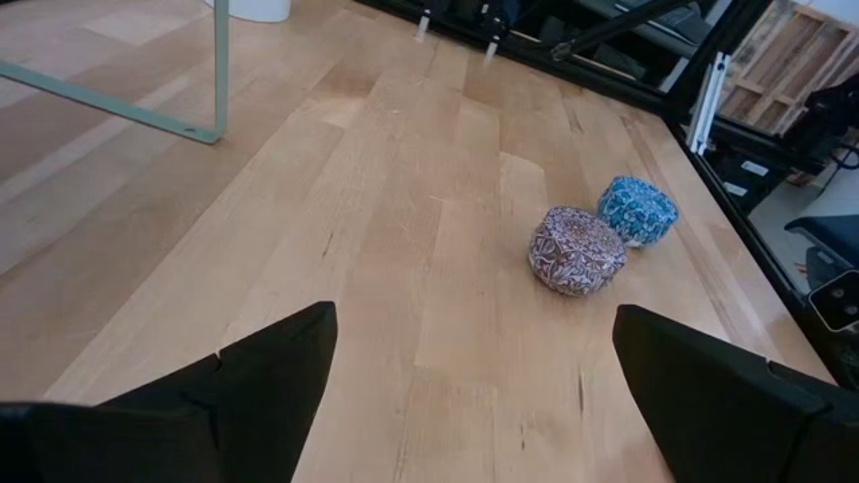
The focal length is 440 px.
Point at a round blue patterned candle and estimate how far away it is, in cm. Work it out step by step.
Position in the image: (636, 208)
Opposite edges: (607, 189), (664, 234)
Apparent size = sqrt((664 - 607)**2 + (234 - 189)**2) = 73 px
Real size ~ 6.1 cm
Depth = focal length * real size / apparent size = 440 * 6.1 / 73 = 36.8 cm
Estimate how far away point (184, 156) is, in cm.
29.0
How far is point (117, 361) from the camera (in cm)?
18.5
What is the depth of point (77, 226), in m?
0.23
